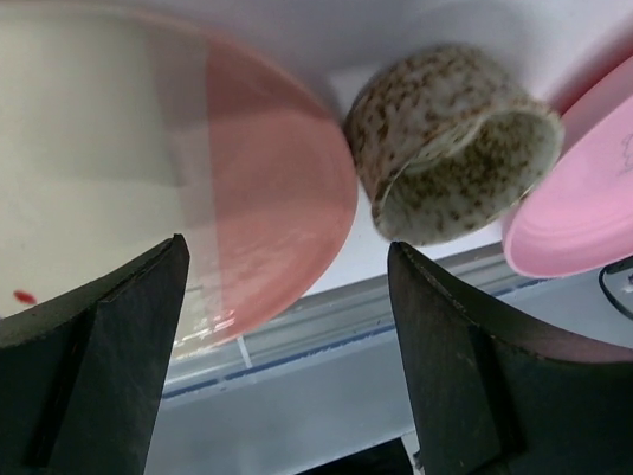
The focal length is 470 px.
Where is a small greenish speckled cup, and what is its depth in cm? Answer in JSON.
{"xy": [452, 161], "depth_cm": 20.4}
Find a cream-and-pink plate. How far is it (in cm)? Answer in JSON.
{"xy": [95, 132], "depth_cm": 14.2}
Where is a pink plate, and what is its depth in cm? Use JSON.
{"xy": [609, 201], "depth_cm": 29.3}
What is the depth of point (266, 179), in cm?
17.9
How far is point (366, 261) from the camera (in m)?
0.267
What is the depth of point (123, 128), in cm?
14.4
